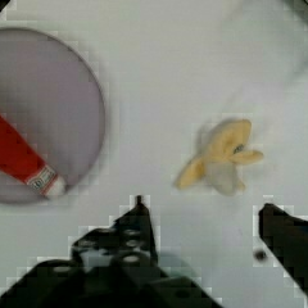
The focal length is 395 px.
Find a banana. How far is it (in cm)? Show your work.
Position in the image: (221, 157)
Edges: (209, 185), (250, 122)
Apparent span = √((250 − 209)² + (185 − 122)²) = 75 px
Real span ≈ 10.7 cm
Distance = focal length × real span / apparent span = 395 × 10.7 / 75 = 56.4 cm
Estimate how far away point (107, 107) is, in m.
0.564
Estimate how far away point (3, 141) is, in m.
0.526
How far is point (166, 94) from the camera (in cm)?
56.3
